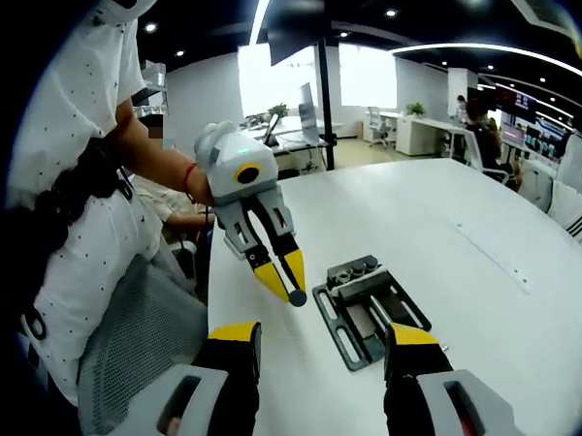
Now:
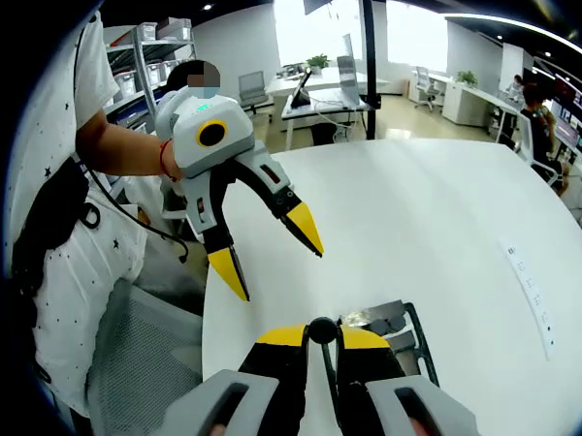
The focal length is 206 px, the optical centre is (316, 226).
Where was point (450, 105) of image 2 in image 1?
[402, 138]
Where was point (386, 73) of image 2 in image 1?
[341, 116]
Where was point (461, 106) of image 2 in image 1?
[412, 137]
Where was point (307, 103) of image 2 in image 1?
[276, 144]
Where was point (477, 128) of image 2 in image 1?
[430, 155]
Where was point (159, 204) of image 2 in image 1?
hidden
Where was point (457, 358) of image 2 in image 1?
[433, 297]
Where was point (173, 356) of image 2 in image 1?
[179, 334]
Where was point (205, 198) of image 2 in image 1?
moved
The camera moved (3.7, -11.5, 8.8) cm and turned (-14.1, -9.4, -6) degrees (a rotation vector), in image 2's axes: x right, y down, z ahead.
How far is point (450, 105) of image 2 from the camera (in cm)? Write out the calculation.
In image 1: (402, 138)
Lens distortion: too large to triangulate
Estimated depth ≈ 238.8 cm
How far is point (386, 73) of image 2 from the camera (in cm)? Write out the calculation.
In image 1: (341, 116)
Lens distortion: too large to triangulate
Estimated depth ≈ 319.5 cm
